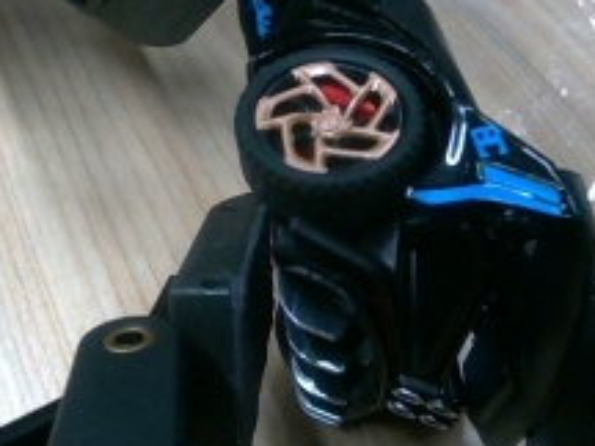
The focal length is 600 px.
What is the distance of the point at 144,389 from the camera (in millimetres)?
62

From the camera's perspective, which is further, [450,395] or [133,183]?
[133,183]

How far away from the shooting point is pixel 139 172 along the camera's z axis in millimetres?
146

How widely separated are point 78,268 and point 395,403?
2.96 inches

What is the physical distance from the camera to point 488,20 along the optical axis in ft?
0.628

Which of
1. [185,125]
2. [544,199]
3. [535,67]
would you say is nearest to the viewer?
[544,199]

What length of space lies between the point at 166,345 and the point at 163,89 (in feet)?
0.363

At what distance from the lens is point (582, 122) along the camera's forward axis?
0.165m

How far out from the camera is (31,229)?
0.441 ft

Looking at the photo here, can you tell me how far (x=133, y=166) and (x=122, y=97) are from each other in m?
0.026

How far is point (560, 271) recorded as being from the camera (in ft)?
0.228

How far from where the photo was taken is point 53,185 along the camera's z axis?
14.2 cm

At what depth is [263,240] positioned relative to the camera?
84mm

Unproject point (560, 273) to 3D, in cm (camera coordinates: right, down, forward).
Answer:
(3.1, 0.6, 7.0)

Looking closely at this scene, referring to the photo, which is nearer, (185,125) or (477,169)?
(477,169)

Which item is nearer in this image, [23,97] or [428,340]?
[428,340]

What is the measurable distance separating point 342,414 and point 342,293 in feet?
0.118

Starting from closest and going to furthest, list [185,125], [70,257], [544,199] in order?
[544,199], [70,257], [185,125]

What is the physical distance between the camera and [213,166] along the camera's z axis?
148 millimetres

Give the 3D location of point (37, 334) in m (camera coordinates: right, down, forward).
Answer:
(-0.051, 0.022, 0.119)

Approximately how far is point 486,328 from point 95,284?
0.082 m

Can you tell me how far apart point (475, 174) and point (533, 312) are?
1.9cm

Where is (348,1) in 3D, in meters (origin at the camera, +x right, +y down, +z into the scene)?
(0.007, -0.031, 0.084)
